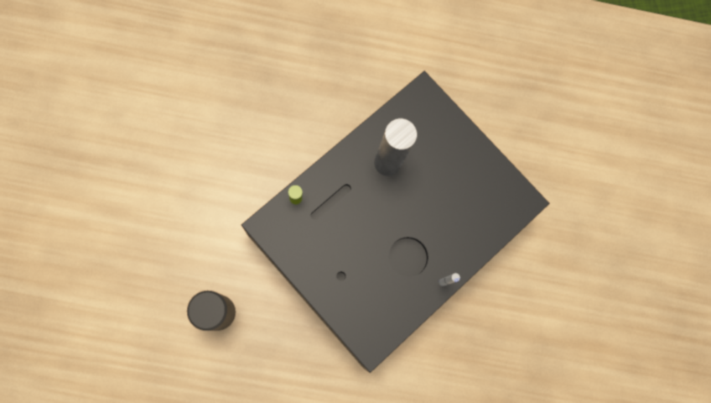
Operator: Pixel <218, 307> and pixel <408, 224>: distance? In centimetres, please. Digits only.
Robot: 11.7
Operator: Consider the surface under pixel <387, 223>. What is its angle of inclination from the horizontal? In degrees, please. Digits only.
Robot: 0
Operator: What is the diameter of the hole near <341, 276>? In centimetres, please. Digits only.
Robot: 0.5
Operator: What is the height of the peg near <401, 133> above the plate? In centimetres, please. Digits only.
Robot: 5.6
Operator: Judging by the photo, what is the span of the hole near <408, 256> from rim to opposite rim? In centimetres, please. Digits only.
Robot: 2.3
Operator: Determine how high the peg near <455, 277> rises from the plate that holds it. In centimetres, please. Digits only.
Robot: 3.3
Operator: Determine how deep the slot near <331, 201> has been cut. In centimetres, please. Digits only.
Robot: 0.5
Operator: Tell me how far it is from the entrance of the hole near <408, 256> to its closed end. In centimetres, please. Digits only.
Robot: 0.6
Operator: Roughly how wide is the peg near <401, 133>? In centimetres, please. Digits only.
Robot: 1.6
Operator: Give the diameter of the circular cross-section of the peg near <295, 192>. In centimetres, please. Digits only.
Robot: 0.7
